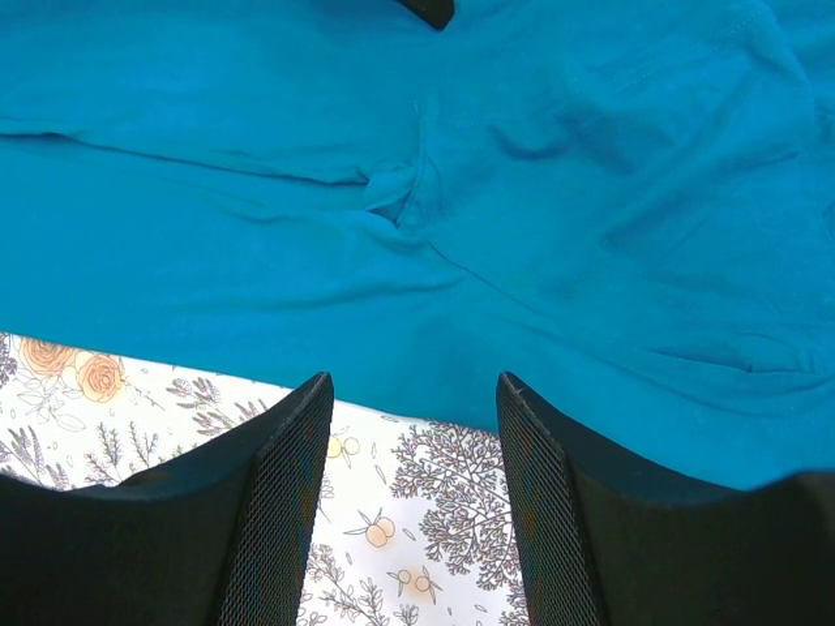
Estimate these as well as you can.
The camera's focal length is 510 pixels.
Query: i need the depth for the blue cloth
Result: 23.0 centimeters
